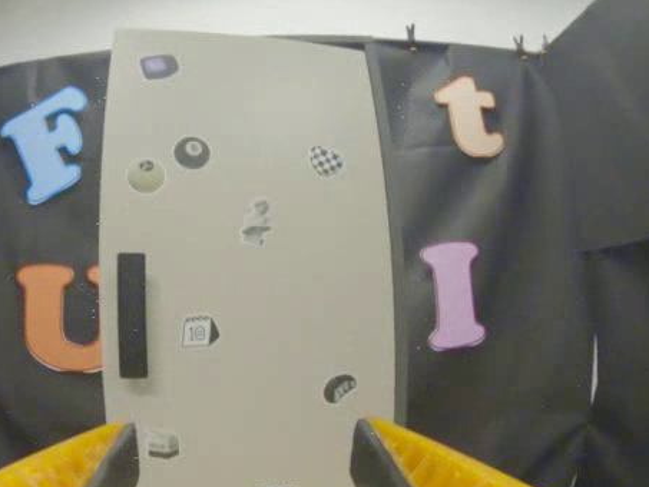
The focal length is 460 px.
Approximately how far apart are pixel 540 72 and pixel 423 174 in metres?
0.565

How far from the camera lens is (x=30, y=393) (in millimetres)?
885

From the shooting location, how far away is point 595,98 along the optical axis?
3.278ft

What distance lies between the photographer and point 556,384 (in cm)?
107.6

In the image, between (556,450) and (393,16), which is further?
(393,16)

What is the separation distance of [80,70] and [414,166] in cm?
97.9

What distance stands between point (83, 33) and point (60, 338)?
136.9cm

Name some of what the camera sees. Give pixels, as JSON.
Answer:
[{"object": "dark vertical handle", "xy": [132, 317]}, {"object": "door", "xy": [278, 351]}, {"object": "cabinet", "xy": [250, 295]}]

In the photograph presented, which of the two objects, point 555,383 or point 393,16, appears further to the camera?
point 393,16

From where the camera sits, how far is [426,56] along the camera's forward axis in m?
1.213

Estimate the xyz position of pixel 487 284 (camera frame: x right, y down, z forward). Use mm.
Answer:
(421, 116, 1121)

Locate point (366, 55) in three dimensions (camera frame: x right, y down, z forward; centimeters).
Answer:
(7.2, -31.5, 62.7)

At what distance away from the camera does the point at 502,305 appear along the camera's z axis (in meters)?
1.114

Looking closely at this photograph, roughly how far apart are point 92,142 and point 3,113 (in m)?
0.336

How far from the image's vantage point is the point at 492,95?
1188 mm

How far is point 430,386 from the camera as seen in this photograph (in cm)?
108.2

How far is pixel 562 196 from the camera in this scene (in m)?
1.144

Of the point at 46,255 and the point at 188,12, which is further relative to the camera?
the point at 188,12
